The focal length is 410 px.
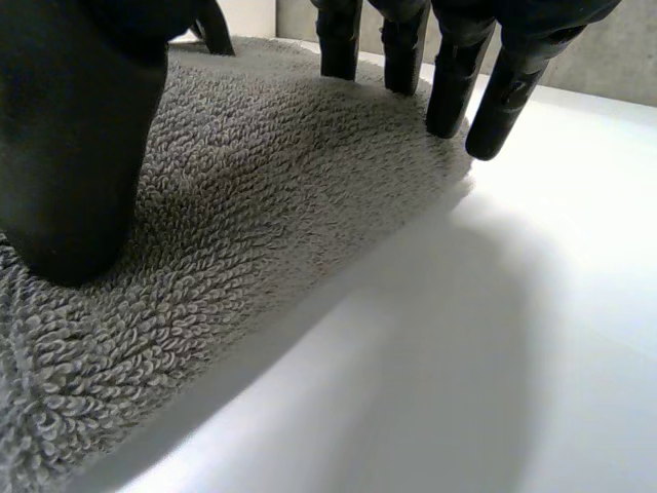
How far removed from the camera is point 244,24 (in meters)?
0.810

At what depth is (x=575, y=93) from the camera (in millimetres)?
549

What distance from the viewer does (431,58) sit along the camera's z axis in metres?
0.680

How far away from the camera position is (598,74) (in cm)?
53.9

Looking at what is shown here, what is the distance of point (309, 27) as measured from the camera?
82.7 cm

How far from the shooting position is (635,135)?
0.402 m

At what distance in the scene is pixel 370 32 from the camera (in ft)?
2.433

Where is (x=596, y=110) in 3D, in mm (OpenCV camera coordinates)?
(327, -160, 482)

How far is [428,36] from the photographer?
671mm

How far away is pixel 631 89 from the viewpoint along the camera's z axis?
0.521 meters
